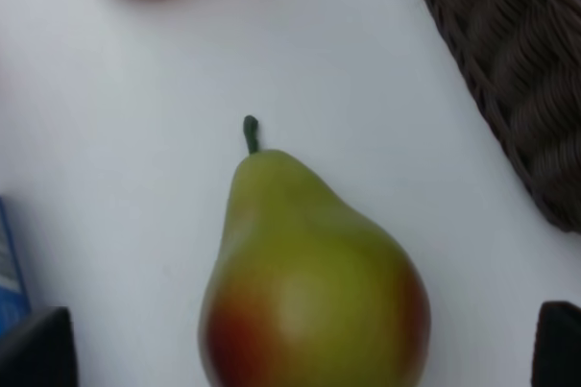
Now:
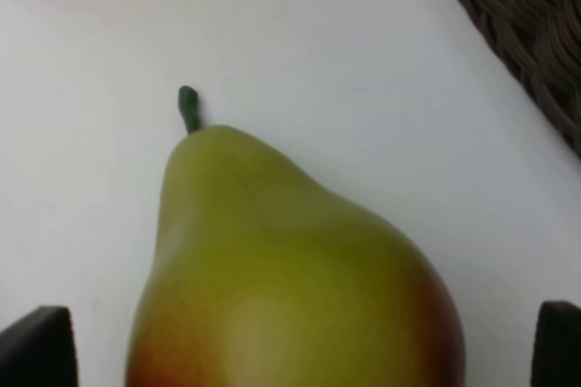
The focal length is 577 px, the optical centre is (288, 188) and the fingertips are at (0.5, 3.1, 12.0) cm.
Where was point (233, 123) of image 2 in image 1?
[284, 148]
